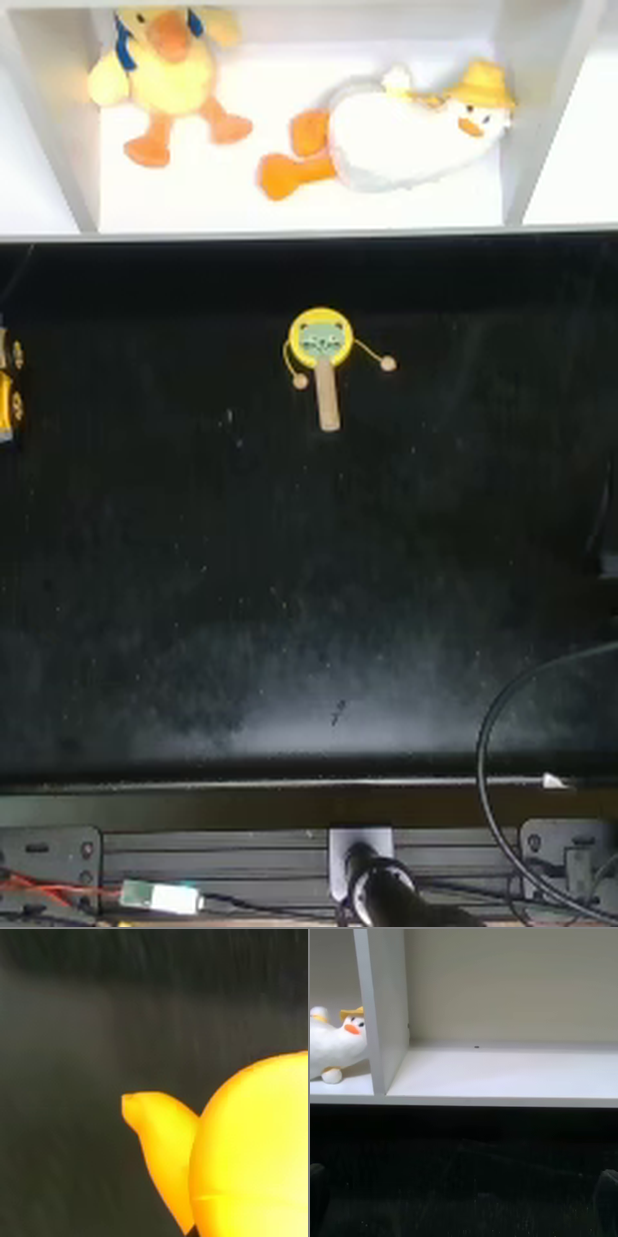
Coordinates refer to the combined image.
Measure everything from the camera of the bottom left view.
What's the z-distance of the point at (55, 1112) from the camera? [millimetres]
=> ~277 mm
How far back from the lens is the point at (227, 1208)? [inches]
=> ~2.8 in
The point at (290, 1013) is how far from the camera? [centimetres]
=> ~26.6 cm
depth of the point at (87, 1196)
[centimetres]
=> ~26.0 cm
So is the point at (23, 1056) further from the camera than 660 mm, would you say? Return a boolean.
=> false
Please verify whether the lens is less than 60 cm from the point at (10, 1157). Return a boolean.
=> true
